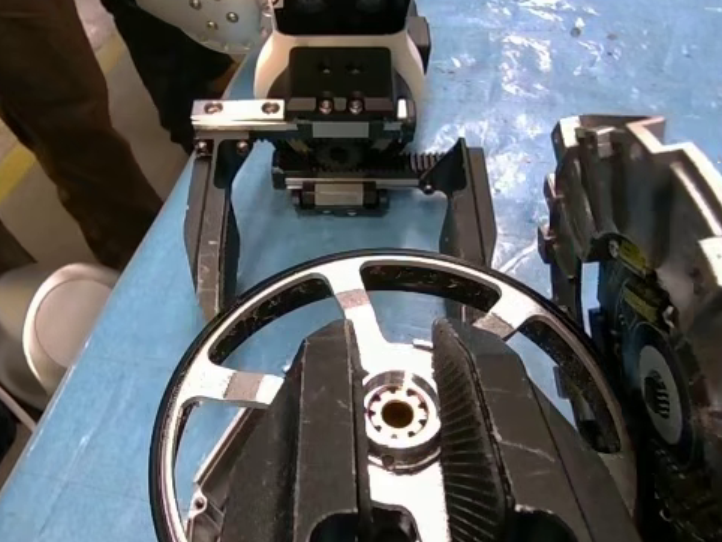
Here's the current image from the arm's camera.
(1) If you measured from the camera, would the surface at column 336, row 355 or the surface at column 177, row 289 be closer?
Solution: surface at column 336, row 355
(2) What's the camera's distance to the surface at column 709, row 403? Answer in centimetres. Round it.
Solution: 7
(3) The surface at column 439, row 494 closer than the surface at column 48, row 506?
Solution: Yes.
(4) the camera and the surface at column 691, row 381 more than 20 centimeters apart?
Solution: No.
